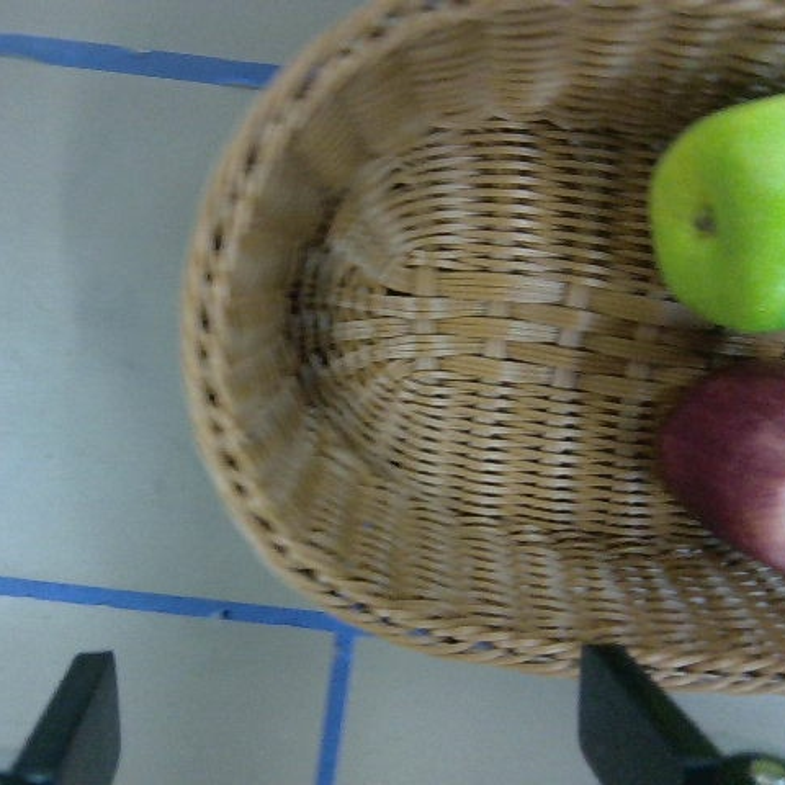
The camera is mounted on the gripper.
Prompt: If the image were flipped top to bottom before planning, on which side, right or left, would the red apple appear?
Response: Right

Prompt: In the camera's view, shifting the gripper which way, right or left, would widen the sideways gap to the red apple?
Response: Left

